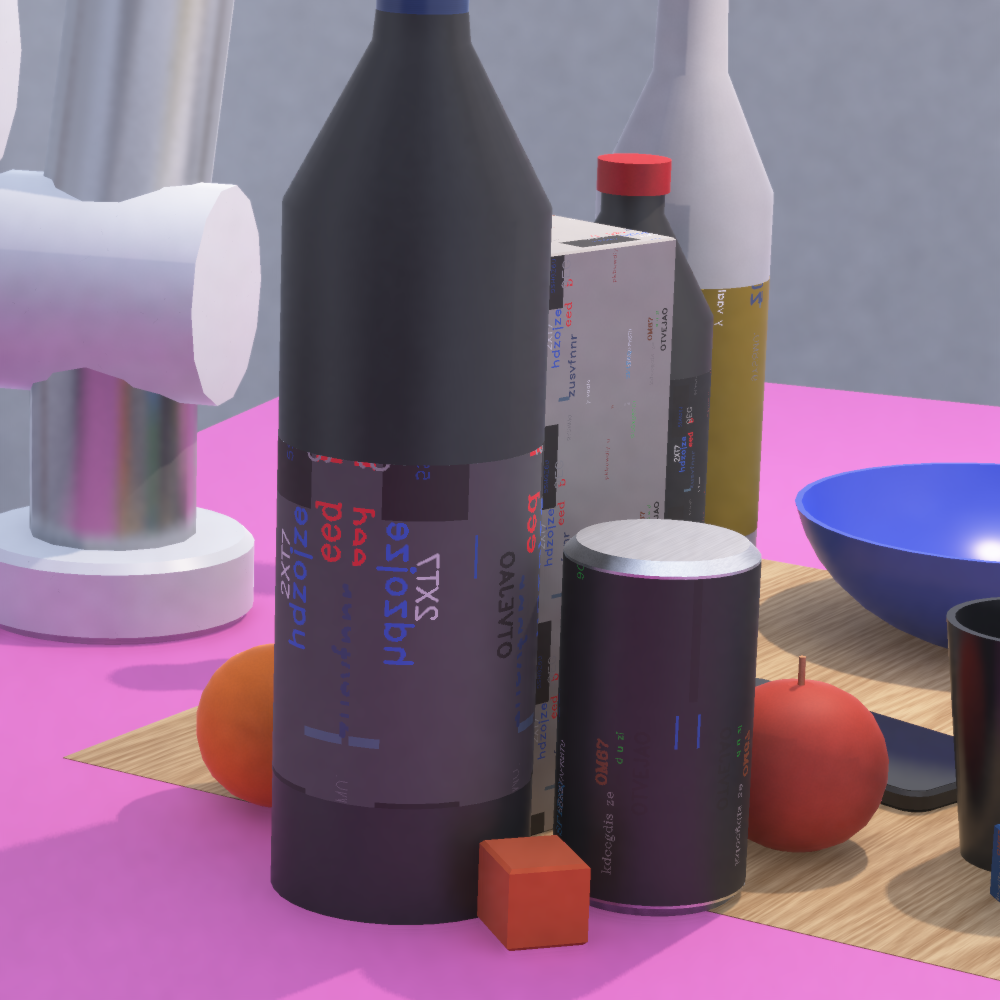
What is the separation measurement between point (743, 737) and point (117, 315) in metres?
0.40

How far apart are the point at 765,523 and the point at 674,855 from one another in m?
0.57

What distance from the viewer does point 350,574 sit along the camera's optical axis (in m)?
1.14

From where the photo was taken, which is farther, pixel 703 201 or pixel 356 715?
pixel 703 201

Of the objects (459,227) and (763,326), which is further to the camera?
(763,326)

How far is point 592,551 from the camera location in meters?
1.17

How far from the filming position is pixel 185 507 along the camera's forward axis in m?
1.51

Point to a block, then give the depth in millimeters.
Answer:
[533, 892], 1145 millimeters

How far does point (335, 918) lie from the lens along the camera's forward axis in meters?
1.17

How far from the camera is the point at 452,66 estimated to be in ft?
3.71

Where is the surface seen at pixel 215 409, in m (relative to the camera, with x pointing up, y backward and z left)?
(0.102, -4.022, 0.322)

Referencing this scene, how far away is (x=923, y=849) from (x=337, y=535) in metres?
0.26

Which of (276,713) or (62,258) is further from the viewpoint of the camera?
(62,258)

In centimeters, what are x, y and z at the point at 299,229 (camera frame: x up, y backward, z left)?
(8.6, -113.5, 6.4)

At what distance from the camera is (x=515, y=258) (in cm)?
113.0

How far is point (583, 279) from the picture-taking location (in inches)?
48.17

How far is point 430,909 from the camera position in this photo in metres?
1.17

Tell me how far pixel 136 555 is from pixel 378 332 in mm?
391
